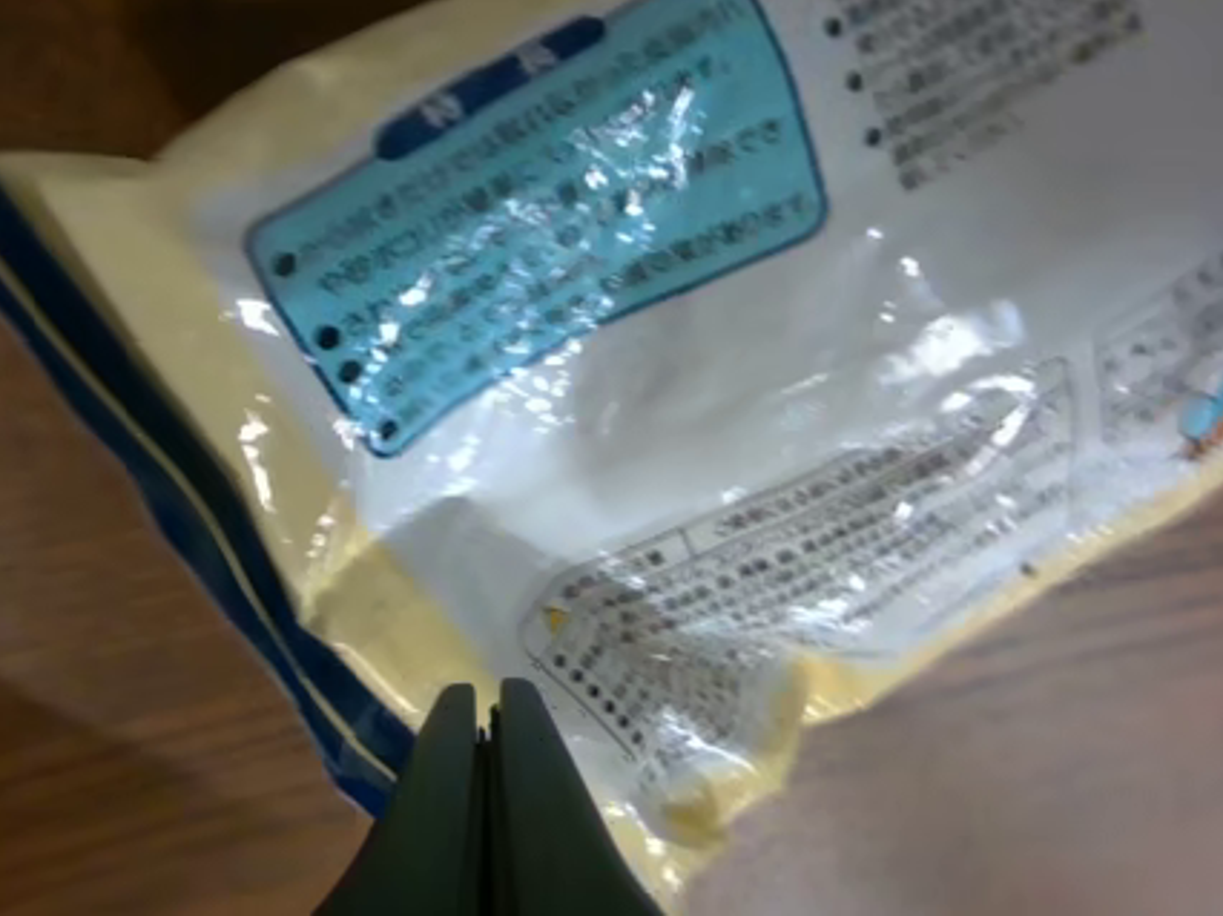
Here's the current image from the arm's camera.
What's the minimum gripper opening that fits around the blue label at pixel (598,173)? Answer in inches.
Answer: 1.2 in.
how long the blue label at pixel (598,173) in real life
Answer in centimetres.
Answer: 6.0 cm.
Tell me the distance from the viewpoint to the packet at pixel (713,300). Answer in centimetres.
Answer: 10.8 cm.
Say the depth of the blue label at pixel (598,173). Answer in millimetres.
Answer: 99 mm.
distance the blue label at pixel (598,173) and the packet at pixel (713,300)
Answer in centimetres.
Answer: 2.1 cm.
